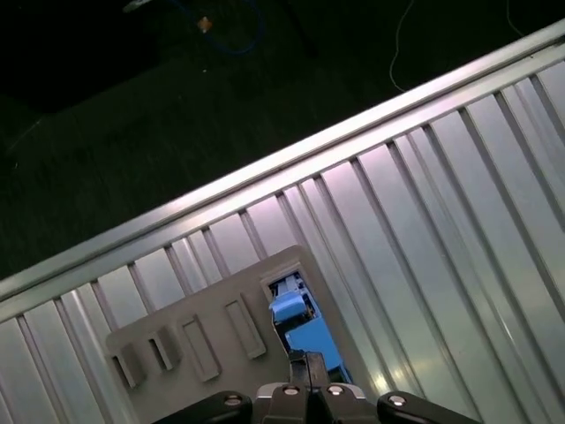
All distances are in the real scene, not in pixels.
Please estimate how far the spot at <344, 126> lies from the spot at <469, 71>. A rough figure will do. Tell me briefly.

Roughly 5 in.

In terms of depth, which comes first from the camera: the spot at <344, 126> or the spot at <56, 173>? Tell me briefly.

The spot at <344, 126>, I think.

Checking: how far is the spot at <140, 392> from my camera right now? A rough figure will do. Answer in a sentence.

I'd estimate 13 in.

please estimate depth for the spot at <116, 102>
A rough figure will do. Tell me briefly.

46 in.

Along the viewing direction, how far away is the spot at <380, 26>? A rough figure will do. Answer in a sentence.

Its depth is about 47 in.

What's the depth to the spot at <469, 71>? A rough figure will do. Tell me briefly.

Maybe 13 in.

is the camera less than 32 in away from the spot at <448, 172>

yes

